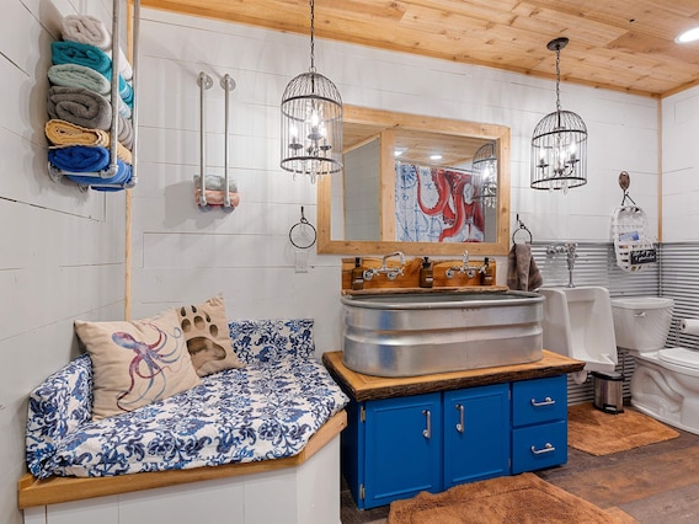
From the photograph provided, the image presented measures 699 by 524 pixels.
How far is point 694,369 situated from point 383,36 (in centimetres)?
298

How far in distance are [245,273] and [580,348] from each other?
2.56 meters

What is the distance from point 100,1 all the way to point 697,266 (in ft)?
14.1

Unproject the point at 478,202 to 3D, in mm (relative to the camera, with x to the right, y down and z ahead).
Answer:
(944, -434, 2732)

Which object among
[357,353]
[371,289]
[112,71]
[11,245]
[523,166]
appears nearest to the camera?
[11,245]

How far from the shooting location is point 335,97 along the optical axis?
2298 mm

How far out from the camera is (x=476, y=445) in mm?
1936

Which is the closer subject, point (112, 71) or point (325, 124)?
point (112, 71)

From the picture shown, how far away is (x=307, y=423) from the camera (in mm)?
1437

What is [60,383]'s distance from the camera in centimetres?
125

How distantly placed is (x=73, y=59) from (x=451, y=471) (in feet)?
7.66

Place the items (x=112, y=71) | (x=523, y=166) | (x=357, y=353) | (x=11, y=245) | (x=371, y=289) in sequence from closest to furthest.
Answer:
(x=11, y=245) → (x=112, y=71) → (x=357, y=353) → (x=371, y=289) → (x=523, y=166)

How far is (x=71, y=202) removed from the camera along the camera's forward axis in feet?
4.84

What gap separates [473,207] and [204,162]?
181 centimetres

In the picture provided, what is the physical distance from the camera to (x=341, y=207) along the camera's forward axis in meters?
2.41

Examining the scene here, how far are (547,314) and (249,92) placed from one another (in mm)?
2498

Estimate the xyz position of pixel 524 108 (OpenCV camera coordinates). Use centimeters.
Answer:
(134, -116, 283)

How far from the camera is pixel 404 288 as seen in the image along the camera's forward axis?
246cm

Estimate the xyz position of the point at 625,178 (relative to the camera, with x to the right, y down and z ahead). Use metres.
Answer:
(2.33, -0.70, 3.10)

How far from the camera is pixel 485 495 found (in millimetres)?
1843

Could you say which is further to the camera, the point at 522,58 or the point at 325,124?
the point at 522,58

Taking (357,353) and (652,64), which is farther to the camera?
(652,64)

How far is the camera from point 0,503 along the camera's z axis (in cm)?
107
